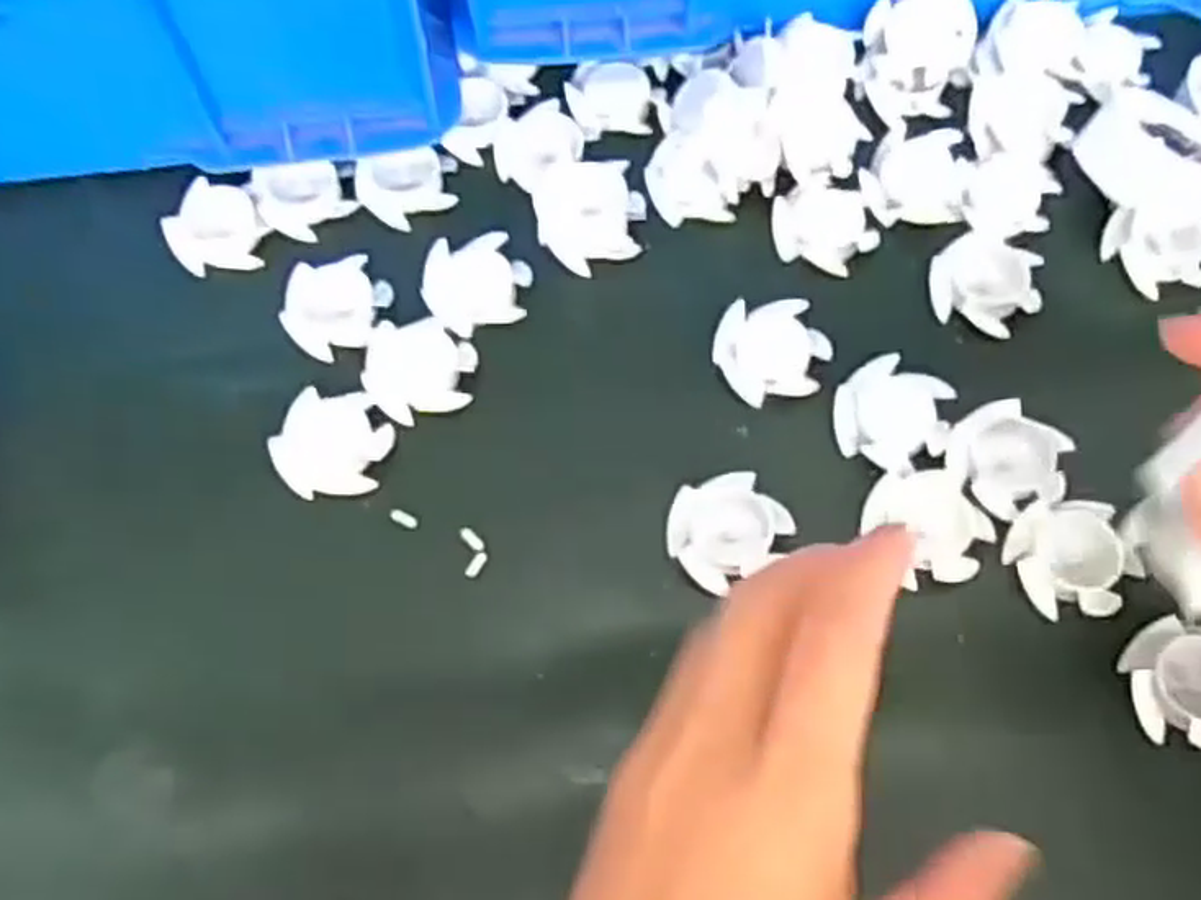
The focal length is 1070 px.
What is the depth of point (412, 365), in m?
0.395
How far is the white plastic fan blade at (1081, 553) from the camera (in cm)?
35.6
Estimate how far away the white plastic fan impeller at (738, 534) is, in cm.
36.7
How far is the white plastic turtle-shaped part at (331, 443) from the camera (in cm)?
38.3
